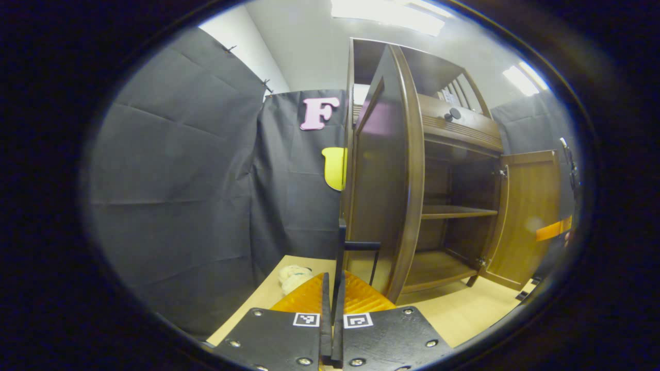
Is the point at (218,213) more distant from the camera than 1600 millimeters? Reply YES or NO. NO
Find the distance between the point at (238,120) and the camera. I need it in millimeters. Tell me briefly. Maybe 951 millimeters.
Does the point at (261,299) sit beyond the 300 millimeters mark from the camera? Reply YES or NO. YES
If you measured straight from the point at (283,171) to the point at (261,299) with a ruler, what would you get (millimeters)? Tell me briefly. Estimated: 792 millimeters.
Compare the point at (263,295) with the point at (283,171): which one is closer to the camera? Answer in a sentence. The point at (263,295) sits closer.
